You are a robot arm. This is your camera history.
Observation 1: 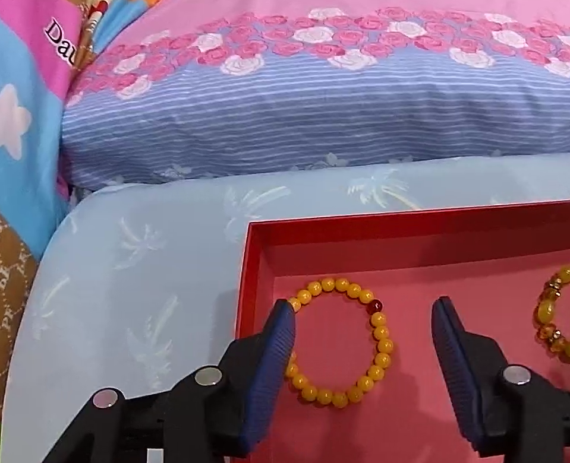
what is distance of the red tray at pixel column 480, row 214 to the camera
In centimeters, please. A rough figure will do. The depth is 15 cm.
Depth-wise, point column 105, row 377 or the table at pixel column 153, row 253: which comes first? Point column 105, row 377 is closest.
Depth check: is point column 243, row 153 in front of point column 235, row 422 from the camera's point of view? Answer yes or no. no
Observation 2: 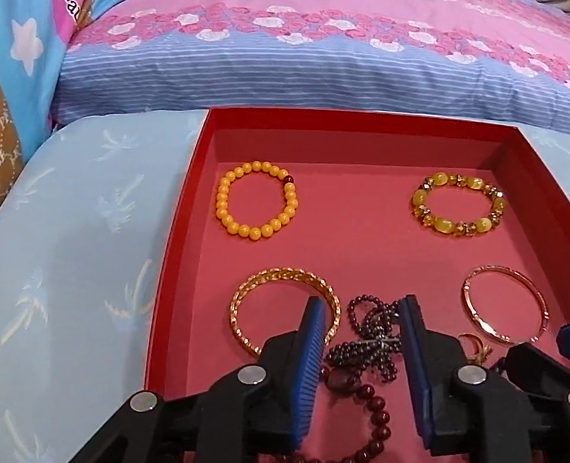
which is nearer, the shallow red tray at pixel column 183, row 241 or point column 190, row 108 That's the shallow red tray at pixel column 183, row 241.
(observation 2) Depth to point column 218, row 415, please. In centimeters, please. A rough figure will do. Estimated at 7 cm.
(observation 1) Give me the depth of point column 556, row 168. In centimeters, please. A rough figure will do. Around 21 cm.
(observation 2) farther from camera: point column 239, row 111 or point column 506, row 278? Point column 239, row 111, it's more distant.
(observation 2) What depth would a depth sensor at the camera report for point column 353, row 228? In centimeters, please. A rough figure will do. 24 cm or so.
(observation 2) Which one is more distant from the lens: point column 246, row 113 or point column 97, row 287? Point column 246, row 113 is the more distant one.
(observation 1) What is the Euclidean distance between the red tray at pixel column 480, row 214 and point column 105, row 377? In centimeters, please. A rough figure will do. It's about 23 cm.
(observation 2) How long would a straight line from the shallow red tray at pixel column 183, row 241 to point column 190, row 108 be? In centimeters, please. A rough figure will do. Close to 23 cm.
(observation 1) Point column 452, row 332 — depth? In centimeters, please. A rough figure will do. Somewhere near 9 cm.
